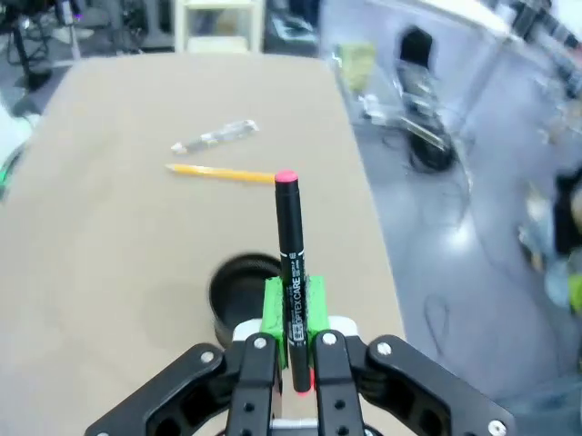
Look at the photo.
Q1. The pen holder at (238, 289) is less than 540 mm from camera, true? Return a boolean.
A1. True

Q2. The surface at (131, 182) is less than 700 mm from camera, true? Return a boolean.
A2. True

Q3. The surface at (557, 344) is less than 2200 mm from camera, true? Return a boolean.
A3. True

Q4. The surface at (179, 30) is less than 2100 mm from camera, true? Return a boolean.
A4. True

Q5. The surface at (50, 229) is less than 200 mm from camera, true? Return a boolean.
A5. False

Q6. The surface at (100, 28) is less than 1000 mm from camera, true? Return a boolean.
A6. False

